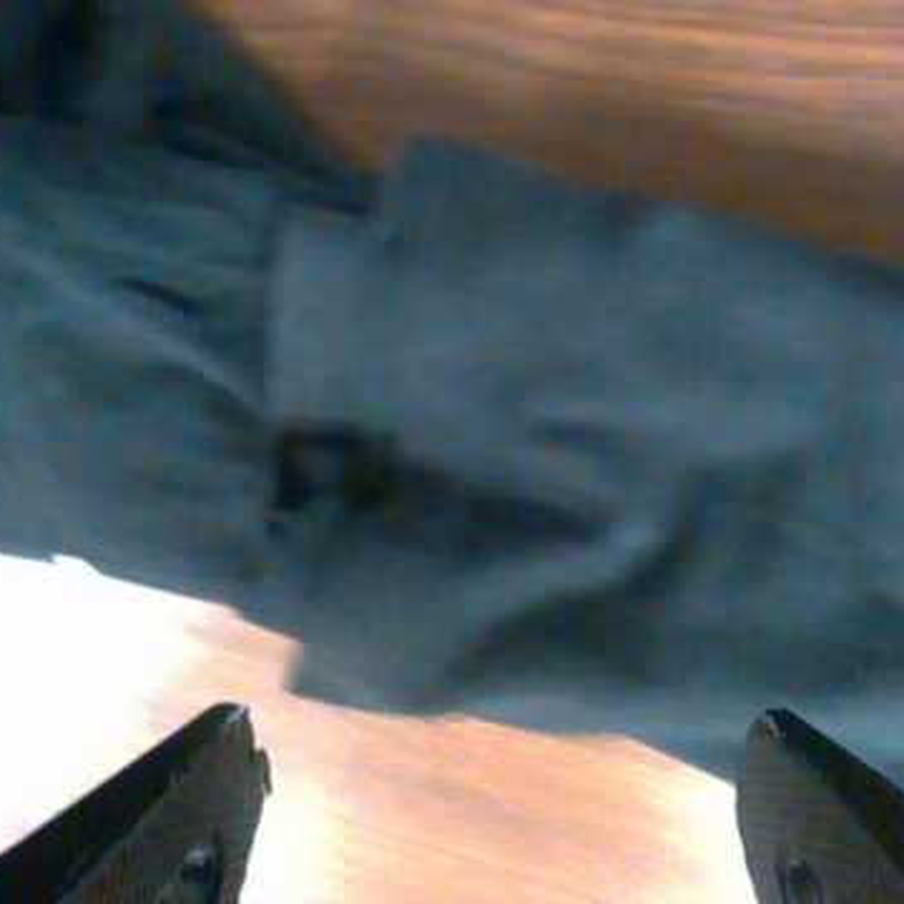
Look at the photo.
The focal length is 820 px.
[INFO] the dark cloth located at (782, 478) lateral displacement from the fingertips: right by 65 mm
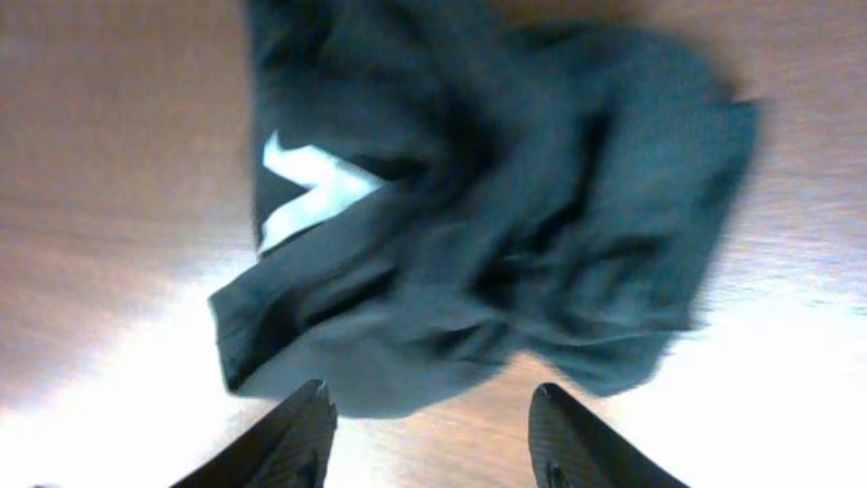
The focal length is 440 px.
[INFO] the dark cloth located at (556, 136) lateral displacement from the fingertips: right by 54 mm
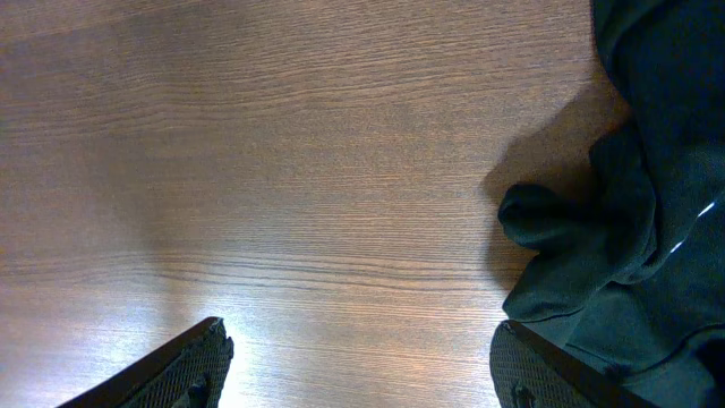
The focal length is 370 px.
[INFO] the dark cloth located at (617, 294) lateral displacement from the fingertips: right by 190 mm
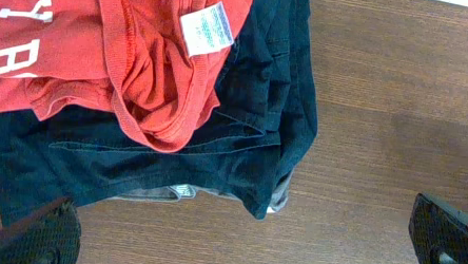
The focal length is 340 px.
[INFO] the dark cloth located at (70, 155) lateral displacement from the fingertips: left by 146 mm
